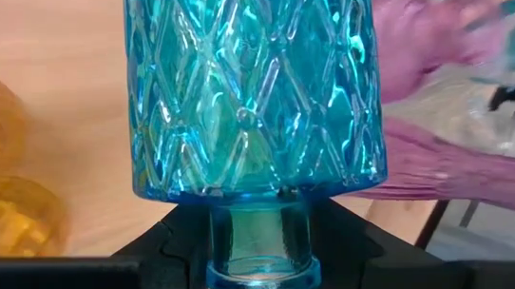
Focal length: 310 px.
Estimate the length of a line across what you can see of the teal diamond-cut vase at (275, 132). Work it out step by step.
Physical span ~ 6.4 cm
Opposite edges: (131, 139), (381, 128)
Span in the image = sqrt((381 - 131)**2 + (139 - 128)**2) = 250 px
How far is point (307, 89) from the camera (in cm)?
6.8
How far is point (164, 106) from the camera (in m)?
0.072
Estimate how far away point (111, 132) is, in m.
0.197
